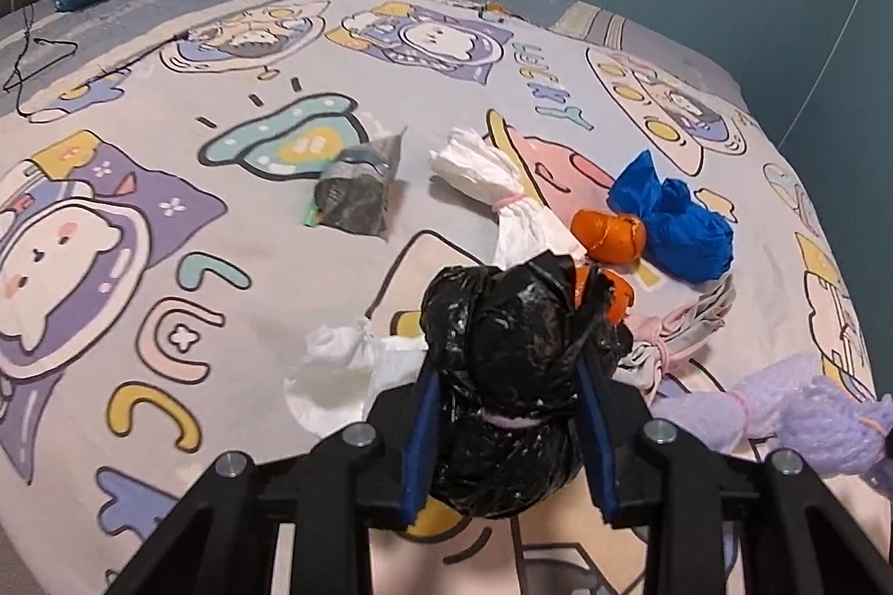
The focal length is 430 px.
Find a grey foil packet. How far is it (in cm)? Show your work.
Location: (359, 190)
Edges: (346, 232), (363, 142)
Size in pixels = sqrt((363 - 346)^2 + (232 - 142)^2) = 92 px
True size: about 6.3 cm
Depth = focal length * true size / size in pixels = 430 * 6.3 / 92 = 29.4 cm
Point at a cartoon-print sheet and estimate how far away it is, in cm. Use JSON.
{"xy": [155, 303], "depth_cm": 18.4}
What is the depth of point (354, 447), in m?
0.071
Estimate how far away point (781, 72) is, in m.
1.329
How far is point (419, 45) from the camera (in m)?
0.555
